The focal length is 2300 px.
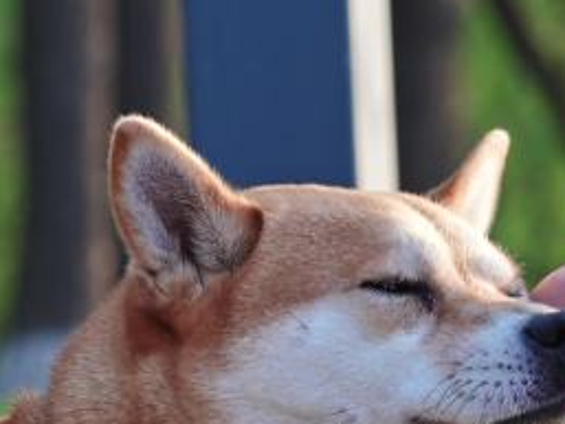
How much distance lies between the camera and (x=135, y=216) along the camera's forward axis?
3871mm

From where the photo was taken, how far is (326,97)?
411 cm

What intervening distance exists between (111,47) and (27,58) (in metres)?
0.51

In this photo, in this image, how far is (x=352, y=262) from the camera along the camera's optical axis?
157 inches

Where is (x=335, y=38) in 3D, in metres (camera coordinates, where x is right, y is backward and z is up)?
(0.09, -4.10, 0.31)

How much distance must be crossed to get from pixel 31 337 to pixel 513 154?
1463cm

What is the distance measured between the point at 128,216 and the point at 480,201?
36.7 inches

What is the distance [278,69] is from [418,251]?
411 millimetres

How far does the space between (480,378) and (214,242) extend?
1.69ft

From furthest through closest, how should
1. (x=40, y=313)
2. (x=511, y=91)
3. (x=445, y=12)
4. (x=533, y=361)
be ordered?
(x=511, y=91)
(x=445, y=12)
(x=40, y=313)
(x=533, y=361)

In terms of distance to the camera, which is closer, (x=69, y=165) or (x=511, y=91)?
(x=69, y=165)

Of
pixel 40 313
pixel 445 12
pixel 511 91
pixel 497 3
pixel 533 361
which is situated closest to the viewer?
pixel 533 361

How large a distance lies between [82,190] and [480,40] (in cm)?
1373

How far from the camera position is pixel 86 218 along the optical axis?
13584 millimetres

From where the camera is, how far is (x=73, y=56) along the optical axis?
1357 centimetres

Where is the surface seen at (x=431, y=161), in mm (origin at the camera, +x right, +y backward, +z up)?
(1028, -15825, 349)

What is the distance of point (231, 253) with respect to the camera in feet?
13.0

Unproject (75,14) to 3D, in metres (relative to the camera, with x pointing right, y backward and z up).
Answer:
(-1.20, -13.60, 1.15)

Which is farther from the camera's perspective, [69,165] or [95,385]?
[69,165]

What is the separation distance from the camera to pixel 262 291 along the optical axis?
3937mm

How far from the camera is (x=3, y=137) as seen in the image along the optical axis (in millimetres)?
33400

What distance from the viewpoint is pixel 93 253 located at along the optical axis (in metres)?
13.5

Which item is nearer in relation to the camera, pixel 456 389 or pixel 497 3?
pixel 456 389
